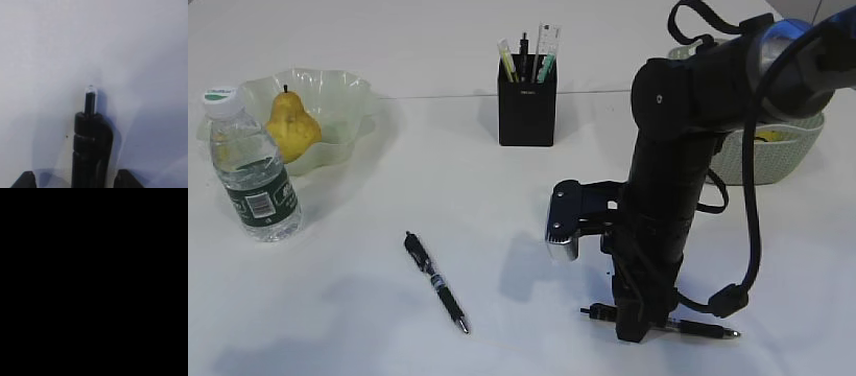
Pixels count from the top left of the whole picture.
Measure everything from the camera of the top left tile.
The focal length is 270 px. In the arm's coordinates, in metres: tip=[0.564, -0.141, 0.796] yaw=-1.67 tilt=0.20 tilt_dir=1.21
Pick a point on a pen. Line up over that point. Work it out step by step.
Pen: pixel (86, 182)
Going straight down, the gripper lands at: (73, 178)
Gap right in the picture ~ 0.007 m
Gap up in the picture ~ 0.003 m
Picture right, in the arm's axes = (cos(yaw), sin(yaw)) = (cos(-1.67), sin(-1.67)) = (-0.099, -0.995)
Picture up, in the arm's axes = (-sin(yaw), cos(yaw)) = (0.995, -0.099)
Move = gap right * picture right + gap up * picture up = 0.007 * (-0.099, -0.995) + 0.003 * (0.995, -0.099) = (0.002, -0.007) m
Target = tip + move = (0.564, -0.141) + (0.002, -0.007) = (0.566, -0.148) m
Length of the move = sqrt(0.002**2 + (-0.007)**2) = 0.007 m
Lined up already (within 0.02 m)? 0.007 < 0.02, so yes
